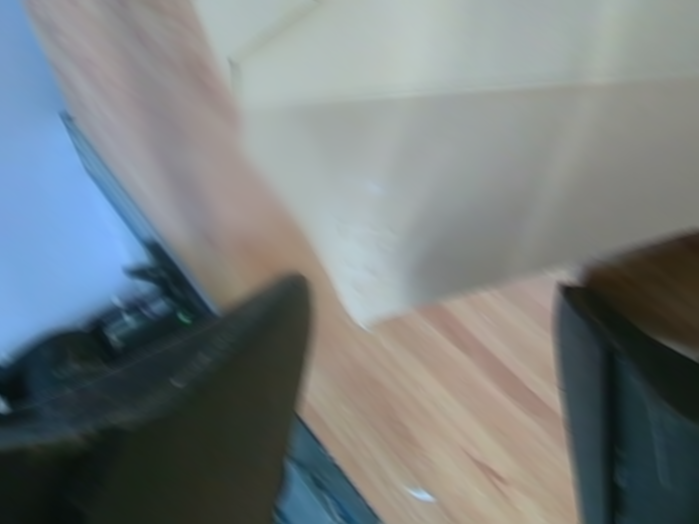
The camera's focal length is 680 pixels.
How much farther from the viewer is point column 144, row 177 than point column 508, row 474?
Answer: I'd say 0.31 meters.
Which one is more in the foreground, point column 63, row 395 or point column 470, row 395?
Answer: The nearer one is point column 63, row 395.
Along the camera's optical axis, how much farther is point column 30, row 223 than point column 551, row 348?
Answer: Around 0.66 meters, I think.
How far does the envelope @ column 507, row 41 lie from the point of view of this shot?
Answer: I'd estimate 0.11 meters.
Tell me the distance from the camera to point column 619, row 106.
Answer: Approximately 0.10 meters.
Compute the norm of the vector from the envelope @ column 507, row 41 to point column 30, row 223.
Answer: I get 0.81 meters.
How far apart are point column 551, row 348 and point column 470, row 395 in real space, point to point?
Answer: Straight line: 0.06 meters.
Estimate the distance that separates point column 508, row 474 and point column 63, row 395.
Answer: The distance is about 0.17 meters.
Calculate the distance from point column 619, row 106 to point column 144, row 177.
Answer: About 0.48 meters apart.
